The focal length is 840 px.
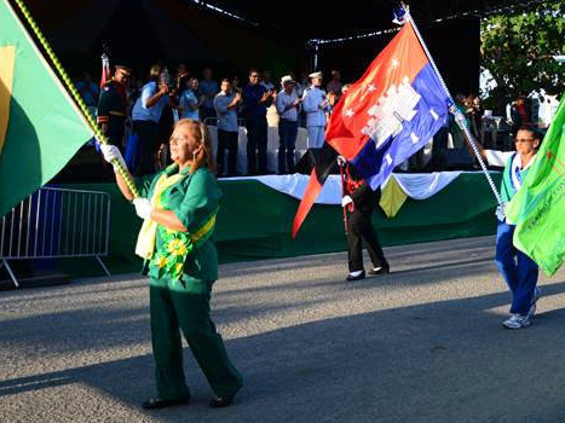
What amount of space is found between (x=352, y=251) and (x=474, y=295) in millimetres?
1824

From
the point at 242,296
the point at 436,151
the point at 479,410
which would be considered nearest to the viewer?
the point at 479,410

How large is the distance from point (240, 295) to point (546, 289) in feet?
11.2

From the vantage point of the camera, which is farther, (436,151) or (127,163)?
(436,151)

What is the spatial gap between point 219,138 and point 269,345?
8781 mm

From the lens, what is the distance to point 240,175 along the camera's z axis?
1432 cm

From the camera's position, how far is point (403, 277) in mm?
10347

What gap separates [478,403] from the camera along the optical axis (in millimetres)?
4963

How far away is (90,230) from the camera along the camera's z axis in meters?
10.9

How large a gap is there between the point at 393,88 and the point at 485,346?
3.78 m

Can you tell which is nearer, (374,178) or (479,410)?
(479,410)

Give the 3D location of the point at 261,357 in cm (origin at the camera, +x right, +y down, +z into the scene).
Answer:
(-15, 109, 627)

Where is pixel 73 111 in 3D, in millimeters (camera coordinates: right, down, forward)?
(-1225, -586, 4993)

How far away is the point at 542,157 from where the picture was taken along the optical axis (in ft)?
20.5

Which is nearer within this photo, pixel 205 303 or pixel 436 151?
pixel 205 303

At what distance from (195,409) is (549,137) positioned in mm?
3307

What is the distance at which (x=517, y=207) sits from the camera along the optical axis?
20.7 ft

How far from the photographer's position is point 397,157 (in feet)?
30.5

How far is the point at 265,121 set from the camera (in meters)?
15.6

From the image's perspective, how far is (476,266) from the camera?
11.4 metres

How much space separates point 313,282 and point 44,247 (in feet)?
10.8

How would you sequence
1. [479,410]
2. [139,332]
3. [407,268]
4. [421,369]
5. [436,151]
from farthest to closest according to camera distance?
1. [436,151]
2. [407,268]
3. [139,332]
4. [421,369]
5. [479,410]

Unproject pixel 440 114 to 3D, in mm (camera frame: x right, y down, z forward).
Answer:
(1728, -1063, 9034)
